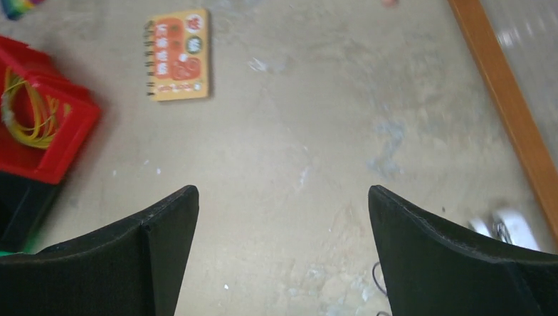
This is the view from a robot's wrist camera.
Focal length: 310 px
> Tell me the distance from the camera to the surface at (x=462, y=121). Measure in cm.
28 cm
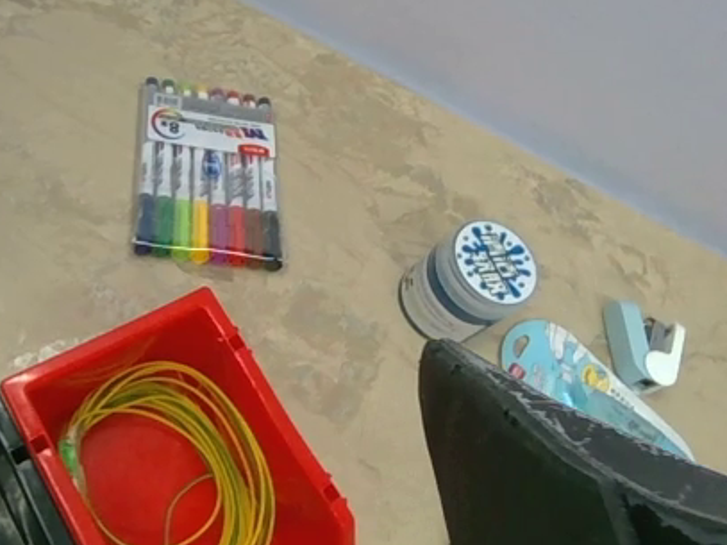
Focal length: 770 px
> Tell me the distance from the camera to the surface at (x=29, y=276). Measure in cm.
44 cm
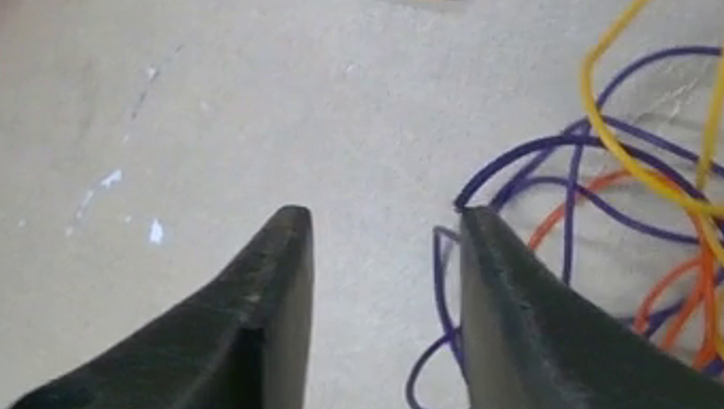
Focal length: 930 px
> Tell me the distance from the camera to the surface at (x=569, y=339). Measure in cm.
9 cm
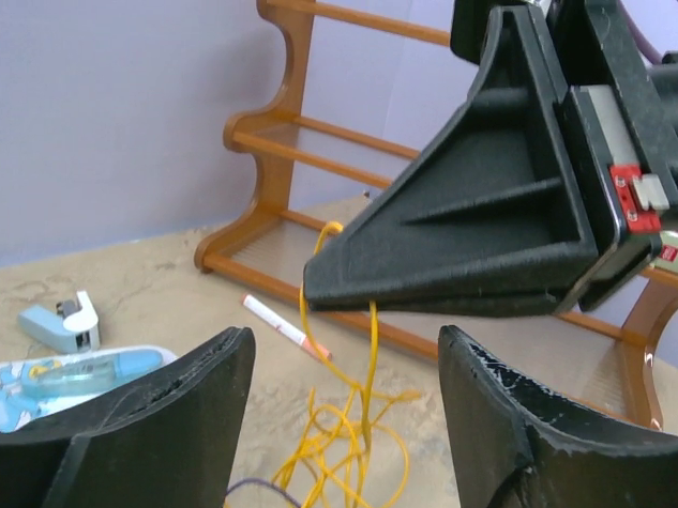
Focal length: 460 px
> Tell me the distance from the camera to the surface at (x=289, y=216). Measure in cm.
66 cm
